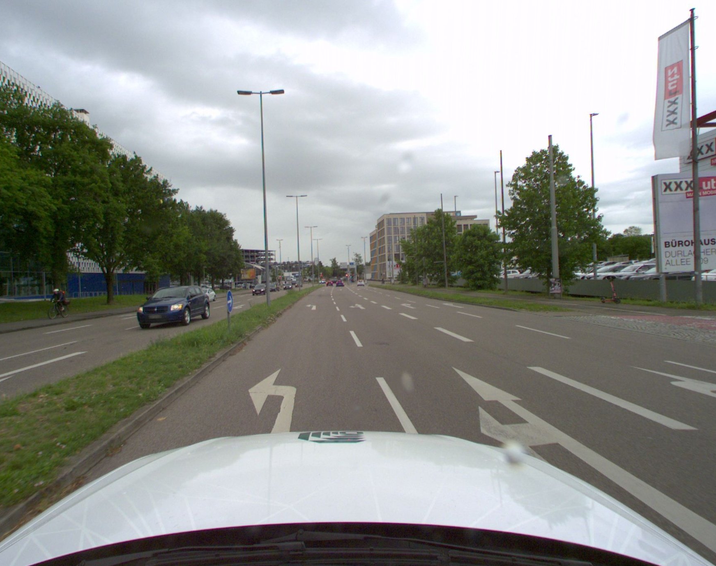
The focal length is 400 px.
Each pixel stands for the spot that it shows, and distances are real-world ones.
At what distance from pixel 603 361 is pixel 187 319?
13125mm

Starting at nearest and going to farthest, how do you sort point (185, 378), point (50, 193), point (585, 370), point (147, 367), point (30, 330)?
point (185, 378), point (147, 367), point (585, 370), point (30, 330), point (50, 193)

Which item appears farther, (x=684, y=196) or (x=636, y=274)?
(x=636, y=274)

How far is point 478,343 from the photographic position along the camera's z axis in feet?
32.6

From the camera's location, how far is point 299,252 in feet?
162

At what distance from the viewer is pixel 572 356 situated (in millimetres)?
8246

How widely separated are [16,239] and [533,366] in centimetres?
3505

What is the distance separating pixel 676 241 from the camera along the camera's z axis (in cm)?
1837

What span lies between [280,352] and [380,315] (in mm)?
9571

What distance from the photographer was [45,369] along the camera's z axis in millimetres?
6961

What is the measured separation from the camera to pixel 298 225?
1940 inches

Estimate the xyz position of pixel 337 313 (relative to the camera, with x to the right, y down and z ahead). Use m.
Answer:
(-1.07, 1.44, 19.29)

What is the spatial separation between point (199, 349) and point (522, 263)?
24.2 m

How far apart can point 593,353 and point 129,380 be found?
879 cm

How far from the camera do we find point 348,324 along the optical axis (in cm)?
1390

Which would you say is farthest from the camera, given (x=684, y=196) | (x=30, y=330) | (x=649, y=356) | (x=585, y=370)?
(x=684, y=196)

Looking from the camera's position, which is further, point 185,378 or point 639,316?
point 639,316

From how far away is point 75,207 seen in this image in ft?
81.3

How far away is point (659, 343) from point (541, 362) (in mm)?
4583

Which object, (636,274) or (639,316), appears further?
(636,274)

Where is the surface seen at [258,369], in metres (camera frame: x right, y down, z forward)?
(-1.77, 1.49, 6.83)

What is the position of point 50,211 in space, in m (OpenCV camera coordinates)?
(-19.58, -4.48, 23.64)

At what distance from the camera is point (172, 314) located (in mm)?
14304
